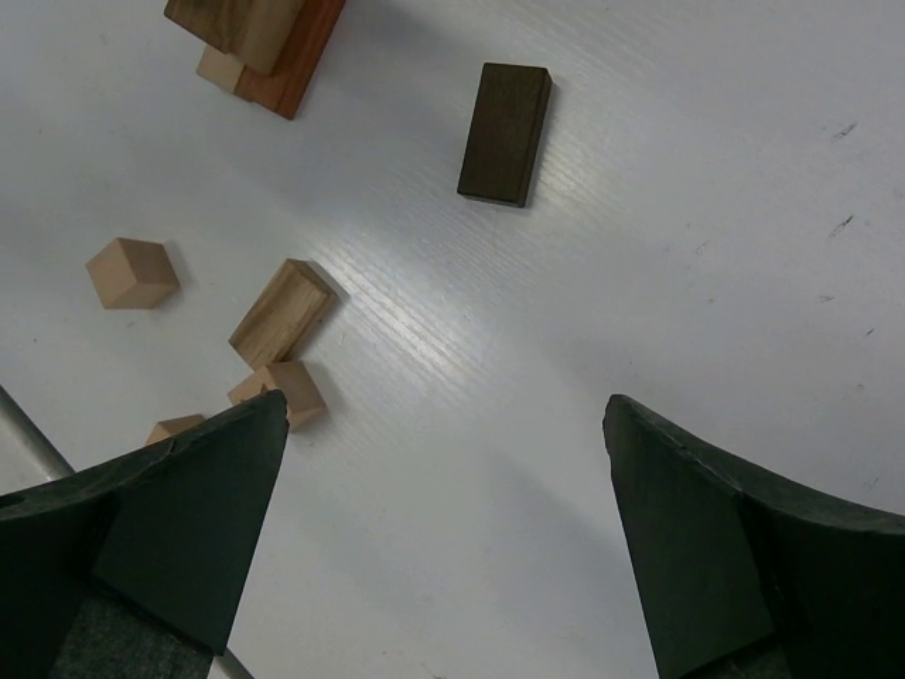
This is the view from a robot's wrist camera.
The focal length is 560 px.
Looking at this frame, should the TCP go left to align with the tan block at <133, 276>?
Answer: Yes
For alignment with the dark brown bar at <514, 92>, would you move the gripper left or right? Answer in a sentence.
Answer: With the gripper as reference, the dark brown bar at <514, 92> sits to the right.
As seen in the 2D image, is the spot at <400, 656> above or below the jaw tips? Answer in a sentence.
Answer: The spot at <400, 656> appears below the jaw tips in the 2D image.
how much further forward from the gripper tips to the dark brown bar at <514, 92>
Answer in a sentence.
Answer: Along the gripper's pointing direction, the dark brown bar at <514, 92> lies ahead of the fingertips by 0.157 m.
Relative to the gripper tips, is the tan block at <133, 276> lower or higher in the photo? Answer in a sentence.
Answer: The tan block at <133, 276> is higher in the photo.
